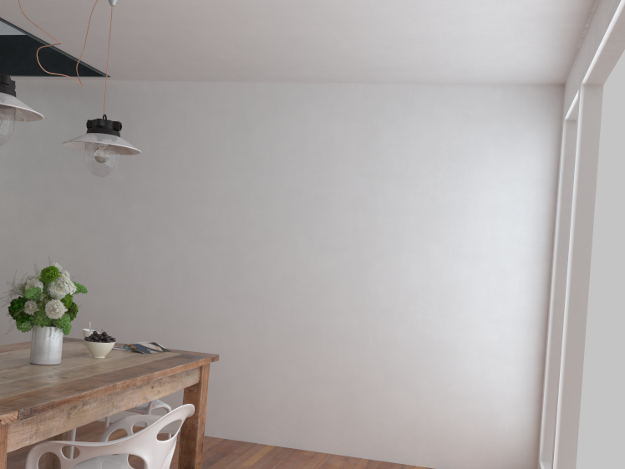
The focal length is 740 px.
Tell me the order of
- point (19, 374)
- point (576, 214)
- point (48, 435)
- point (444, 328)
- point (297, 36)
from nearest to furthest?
point (48, 435) < point (19, 374) < point (576, 214) < point (297, 36) < point (444, 328)

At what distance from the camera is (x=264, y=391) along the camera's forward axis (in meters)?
5.07

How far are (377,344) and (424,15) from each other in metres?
2.19

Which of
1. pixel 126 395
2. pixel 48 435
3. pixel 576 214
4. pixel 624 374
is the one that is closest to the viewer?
pixel 48 435

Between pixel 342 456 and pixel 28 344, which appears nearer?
pixel 28 344

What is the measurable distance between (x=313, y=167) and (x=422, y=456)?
204 cm

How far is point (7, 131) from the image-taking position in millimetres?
2772

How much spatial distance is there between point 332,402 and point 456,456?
0.87 m

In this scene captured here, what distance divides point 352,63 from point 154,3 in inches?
53.1

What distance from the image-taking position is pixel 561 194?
15.1 feet

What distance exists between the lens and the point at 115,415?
17.5ft

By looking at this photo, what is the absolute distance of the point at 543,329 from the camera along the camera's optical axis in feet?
15.4

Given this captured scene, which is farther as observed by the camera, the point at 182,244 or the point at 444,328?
the point at 182,244

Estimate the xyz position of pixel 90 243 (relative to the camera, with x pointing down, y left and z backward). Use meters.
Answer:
(0.07, 1.64, -5.44)

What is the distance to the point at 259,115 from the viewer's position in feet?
17.1

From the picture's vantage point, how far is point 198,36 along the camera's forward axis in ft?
13.9

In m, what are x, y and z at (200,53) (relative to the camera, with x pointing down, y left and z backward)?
(-1.12, 0.70, -4.61)

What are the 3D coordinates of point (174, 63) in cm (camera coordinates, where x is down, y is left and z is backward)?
(-112, 91, -487)

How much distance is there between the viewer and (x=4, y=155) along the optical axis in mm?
5654

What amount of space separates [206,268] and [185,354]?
55.1 inches

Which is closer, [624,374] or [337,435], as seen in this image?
[337,435]

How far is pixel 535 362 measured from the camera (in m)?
4.68

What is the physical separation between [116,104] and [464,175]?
8.44 feet
